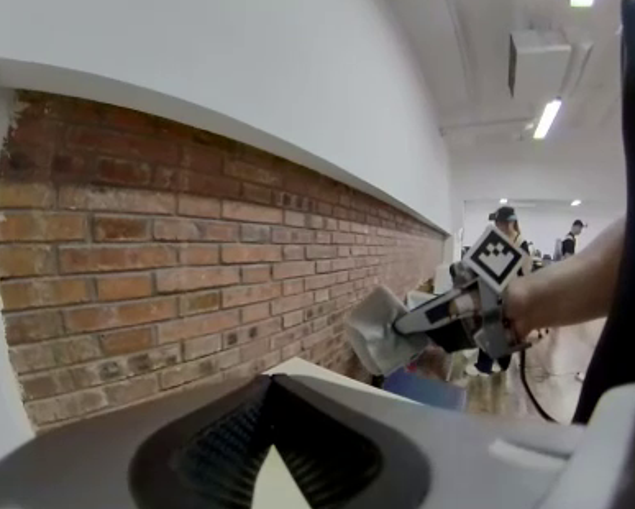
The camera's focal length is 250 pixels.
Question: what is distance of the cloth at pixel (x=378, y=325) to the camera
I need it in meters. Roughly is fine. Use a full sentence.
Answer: In camera coordinates, the cloth at pixel (x=378, y=325) has a depth of 0.35 meters.

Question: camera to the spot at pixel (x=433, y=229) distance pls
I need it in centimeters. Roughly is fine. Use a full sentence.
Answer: From the lens, the spot at pixel (x=433, y=229) is about 339 centimeters away.

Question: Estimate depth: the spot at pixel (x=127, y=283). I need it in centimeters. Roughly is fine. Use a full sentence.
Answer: Seen from the camera, the spot at pixel (x=127, y=283) lies at a depth of 40 centimeters.

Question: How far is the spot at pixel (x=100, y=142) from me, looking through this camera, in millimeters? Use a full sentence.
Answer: The spot at pixel (x=100, y=142) has a depth from the camera of 334 millimeters.

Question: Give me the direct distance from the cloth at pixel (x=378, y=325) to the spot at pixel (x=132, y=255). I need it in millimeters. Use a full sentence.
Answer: The estimated distance from the spot at pixel (x=132, y=255) to the cloth at pixel (x=378, y=325) is 469 millimeters.

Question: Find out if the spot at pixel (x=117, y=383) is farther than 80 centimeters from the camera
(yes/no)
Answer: no

